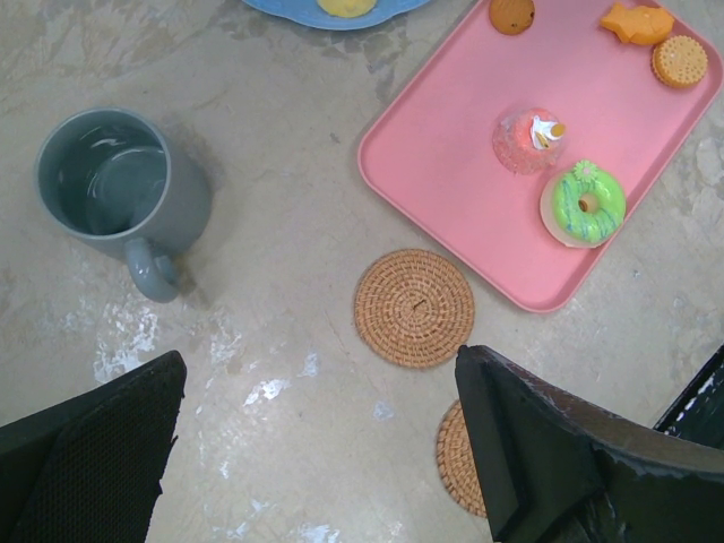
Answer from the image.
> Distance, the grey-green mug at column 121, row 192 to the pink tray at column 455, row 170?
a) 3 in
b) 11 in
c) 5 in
b
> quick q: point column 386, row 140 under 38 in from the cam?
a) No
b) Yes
b
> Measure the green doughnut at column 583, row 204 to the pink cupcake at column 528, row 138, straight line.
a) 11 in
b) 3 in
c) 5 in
b
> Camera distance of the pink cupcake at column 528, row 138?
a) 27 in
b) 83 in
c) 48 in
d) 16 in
d
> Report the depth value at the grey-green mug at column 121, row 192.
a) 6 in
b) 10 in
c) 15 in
c
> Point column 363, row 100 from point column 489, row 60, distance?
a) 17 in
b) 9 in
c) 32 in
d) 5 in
d
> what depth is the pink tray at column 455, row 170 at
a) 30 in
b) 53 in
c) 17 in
c
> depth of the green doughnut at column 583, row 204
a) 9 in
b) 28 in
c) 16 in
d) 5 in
c
